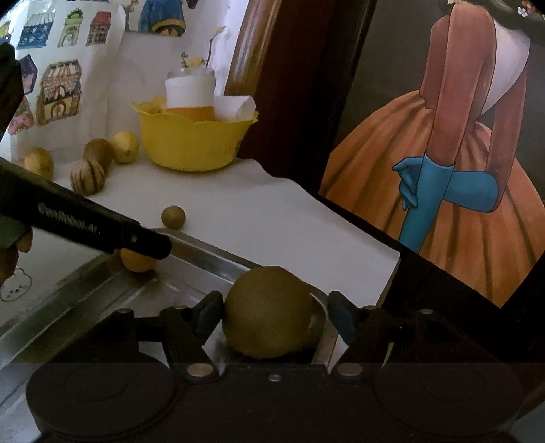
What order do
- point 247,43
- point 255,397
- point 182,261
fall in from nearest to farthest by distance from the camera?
1. point 255,397
2. point 182,261
3. point 247,43

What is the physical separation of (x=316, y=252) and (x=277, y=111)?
360mm

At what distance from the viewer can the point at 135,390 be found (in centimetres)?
4.2

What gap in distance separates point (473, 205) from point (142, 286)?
0.605 meters

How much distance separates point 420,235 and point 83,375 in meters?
0.626

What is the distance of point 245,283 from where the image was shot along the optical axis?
13.5cm

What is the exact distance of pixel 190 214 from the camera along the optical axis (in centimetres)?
29.6

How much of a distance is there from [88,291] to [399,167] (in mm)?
592

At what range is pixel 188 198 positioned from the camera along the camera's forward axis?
12.78 inches

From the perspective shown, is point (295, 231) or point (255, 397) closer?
point (255, 397)

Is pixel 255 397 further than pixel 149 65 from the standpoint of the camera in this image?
No

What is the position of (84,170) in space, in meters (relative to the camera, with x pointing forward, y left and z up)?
(0.251, 0.247, 0.081)

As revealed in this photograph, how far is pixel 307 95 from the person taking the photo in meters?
0.559

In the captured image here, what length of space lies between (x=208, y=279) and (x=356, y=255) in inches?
7.52

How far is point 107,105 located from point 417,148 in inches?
24.50

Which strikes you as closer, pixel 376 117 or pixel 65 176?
pixel 65 176

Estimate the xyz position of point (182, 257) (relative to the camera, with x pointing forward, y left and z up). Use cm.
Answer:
(22.7, 8.9, -2.3)

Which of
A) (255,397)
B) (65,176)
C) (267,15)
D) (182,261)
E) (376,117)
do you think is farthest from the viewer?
(376,117)

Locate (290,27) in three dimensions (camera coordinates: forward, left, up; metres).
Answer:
(0.383, -0.027, 0.410)

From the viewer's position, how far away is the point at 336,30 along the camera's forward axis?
466 mm

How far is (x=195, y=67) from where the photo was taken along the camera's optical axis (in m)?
0.372

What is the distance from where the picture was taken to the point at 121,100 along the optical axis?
1.135ft

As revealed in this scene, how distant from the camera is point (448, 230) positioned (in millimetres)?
485
